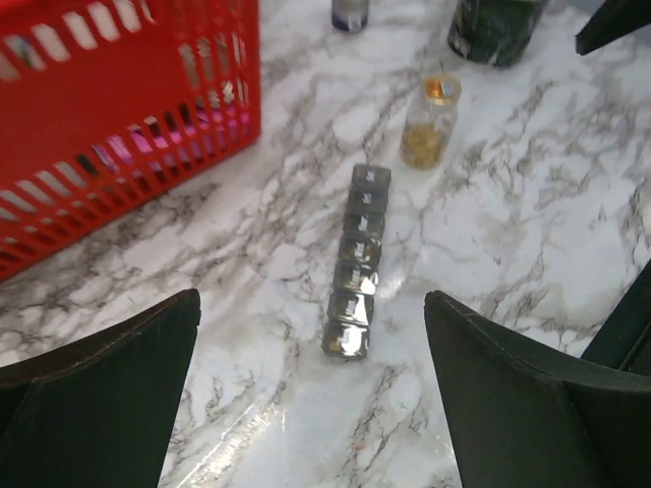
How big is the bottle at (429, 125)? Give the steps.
Real size: about 9.9 cm
Opposite edges: (420, 168), (441, 74)
Apparent size = sqrt((441 - 420)^2 + (168 - 74)^2) = 96 px
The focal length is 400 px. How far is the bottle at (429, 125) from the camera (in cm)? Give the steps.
Depth = focal length * real size / apparent size = 400 * 9.9 / 96 = 41.2 cm
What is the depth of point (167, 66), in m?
0.30
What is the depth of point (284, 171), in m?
0.44
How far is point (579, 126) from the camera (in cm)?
47.5
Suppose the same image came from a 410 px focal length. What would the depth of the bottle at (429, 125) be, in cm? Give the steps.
Depth = focal length * real size / apparent size = 410 * 9.9 / 96 = 42.3 cm
